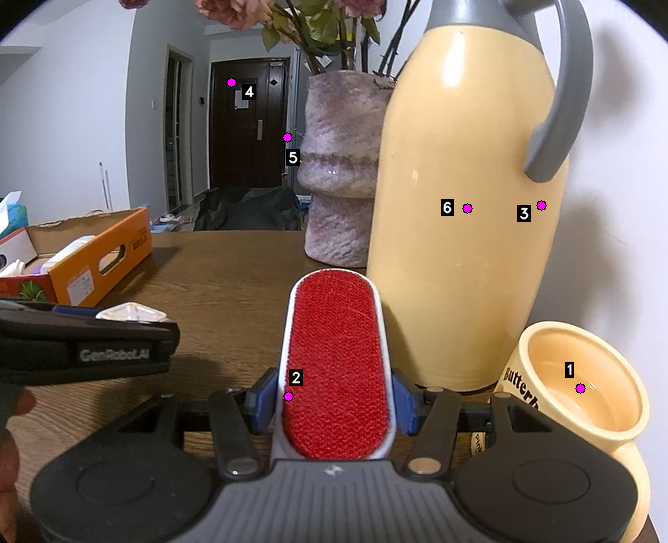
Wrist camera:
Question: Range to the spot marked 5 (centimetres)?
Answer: 407.4 cm.

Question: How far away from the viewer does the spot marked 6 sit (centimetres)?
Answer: 15.5 cm.

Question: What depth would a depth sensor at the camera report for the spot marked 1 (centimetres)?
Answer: 15.6 cm.

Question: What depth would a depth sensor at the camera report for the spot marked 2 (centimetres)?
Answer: 11.9 cm.

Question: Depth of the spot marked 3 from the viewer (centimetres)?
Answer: 14.6 cm.

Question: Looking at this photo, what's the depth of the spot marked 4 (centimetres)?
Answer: 352.4 cm.

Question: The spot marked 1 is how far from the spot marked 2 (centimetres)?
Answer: 19.0 cm.

